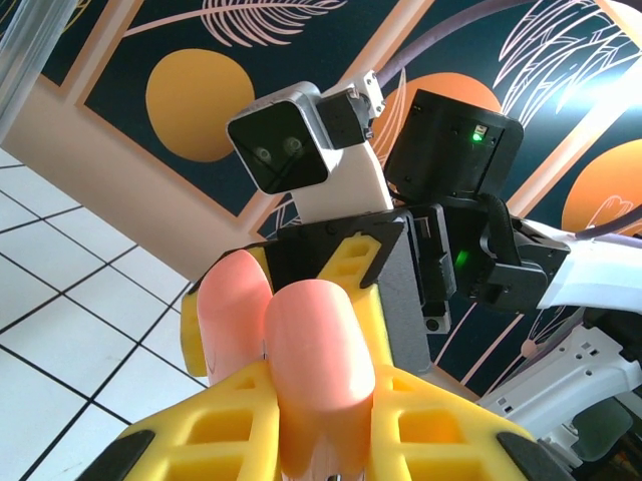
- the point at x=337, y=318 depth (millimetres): 81
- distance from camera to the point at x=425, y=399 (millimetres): 73
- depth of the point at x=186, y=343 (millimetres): 143
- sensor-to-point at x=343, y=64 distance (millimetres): 623
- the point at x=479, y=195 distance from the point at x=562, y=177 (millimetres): 533
